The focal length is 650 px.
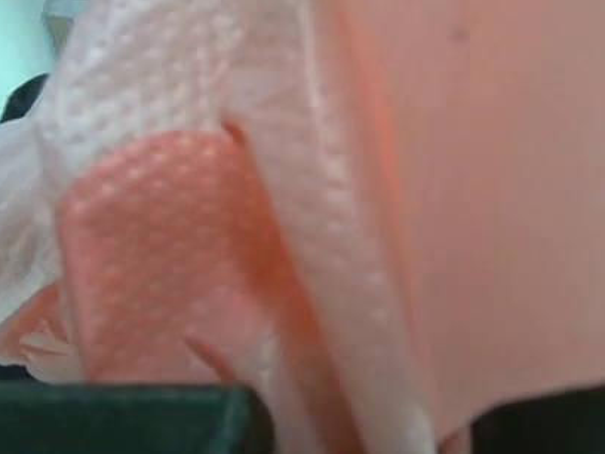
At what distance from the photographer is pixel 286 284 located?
0.217ft

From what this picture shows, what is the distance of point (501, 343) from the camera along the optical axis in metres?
0.056

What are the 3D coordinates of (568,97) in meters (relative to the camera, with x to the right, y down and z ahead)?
(0.024, -0.012, 0.056)

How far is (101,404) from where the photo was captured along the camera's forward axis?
0.035m

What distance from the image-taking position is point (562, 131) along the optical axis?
0.185ft

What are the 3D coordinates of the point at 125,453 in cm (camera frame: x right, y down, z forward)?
(-0.9, 1.1, 3.3)

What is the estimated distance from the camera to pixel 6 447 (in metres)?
0.035

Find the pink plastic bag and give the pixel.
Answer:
(530, 143)

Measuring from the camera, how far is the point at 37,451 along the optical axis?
35 mm

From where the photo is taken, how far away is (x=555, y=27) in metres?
0.056

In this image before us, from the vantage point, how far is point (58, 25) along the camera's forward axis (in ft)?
2.625
